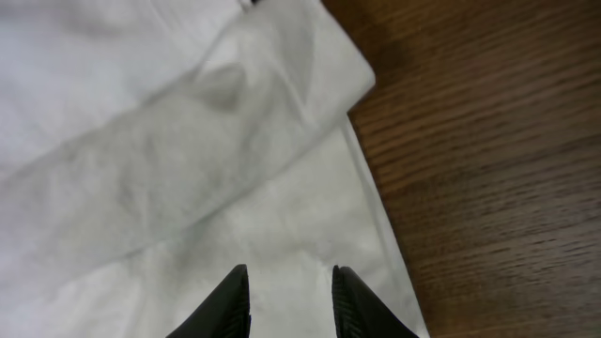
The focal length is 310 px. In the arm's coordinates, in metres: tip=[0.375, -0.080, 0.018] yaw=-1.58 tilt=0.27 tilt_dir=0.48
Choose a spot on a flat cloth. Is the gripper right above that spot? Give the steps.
Flat cloth: pixel (141, 141)
Spot straight below the gripper: (307, 239)
Error right in the picture: about -0.071 m
Error up in the picture: about 0.038 m
Picture right, in the arm's axes = (cos(yaw), sin(yaw)) = (cos(-1.58), sin(-1.58)) = (-0.009, -1.000)
Picture up, in the arm's axes = (-sin(yaw), cos(yaw)) = (1.000, -0.009)
Move = error right * picture right + error up * picture up = -0.071 * (-0.009, -1.000) + 0.038 * (1.000, -0.009) = (0.039, 0.071) m
Target = tip + move = (0.375, -0.080) + (0.039, 0.071) = (0.414, -0.009) m
Distance to move = sqrt(0.039^2 + 0.071^2) = 0.081 m
Lined up (within 0.02 m)? 0.081 >= 0.02, so no
